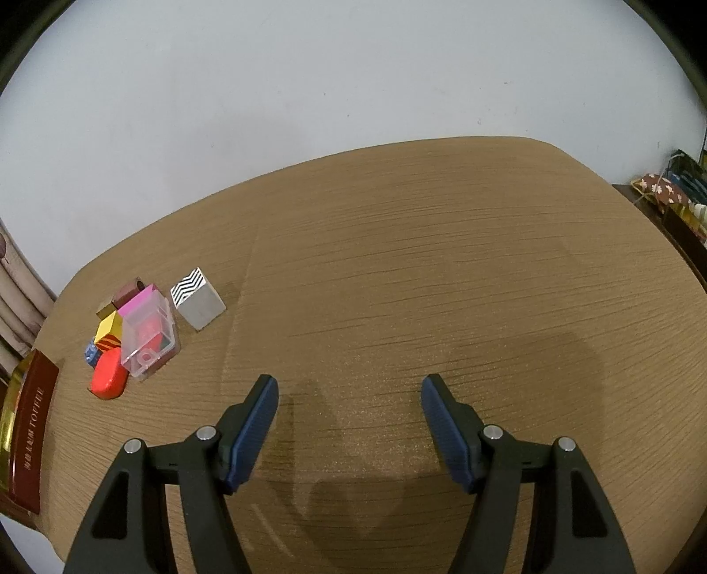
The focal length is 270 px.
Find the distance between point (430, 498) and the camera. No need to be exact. 4 inches
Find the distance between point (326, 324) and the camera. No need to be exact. 6 inches
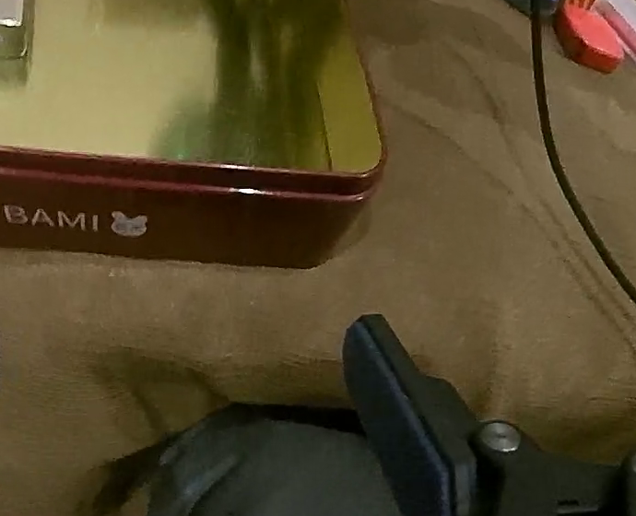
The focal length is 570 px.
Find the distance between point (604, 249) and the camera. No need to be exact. 9 inches
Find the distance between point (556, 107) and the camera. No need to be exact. 11 inches
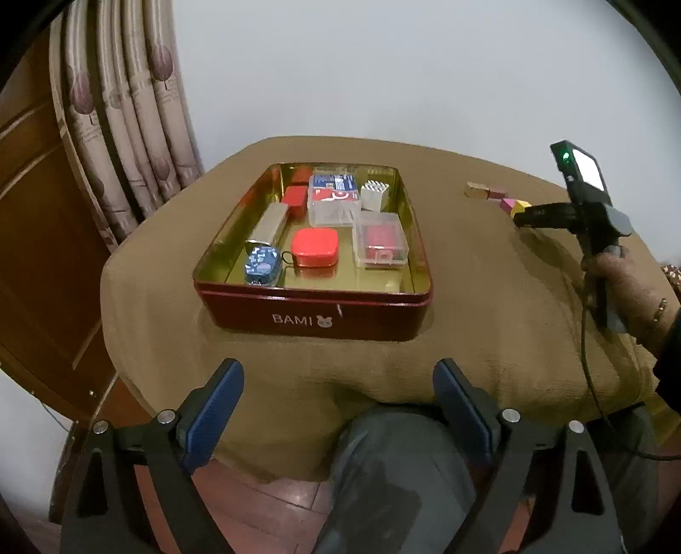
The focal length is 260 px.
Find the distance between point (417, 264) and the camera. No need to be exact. 8 inches
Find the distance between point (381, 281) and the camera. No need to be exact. 9 inches
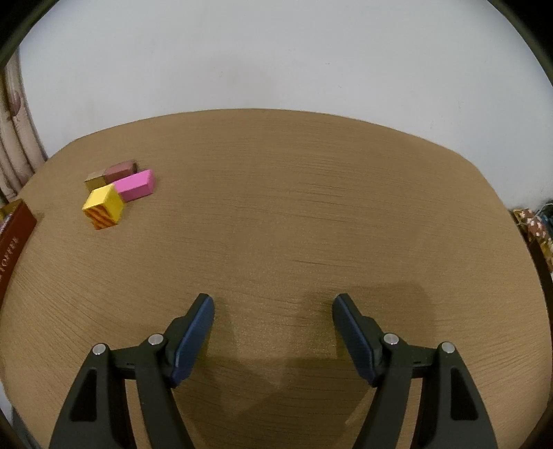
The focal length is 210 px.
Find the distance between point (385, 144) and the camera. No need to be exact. 10 inches
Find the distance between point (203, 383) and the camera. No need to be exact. 4 inches
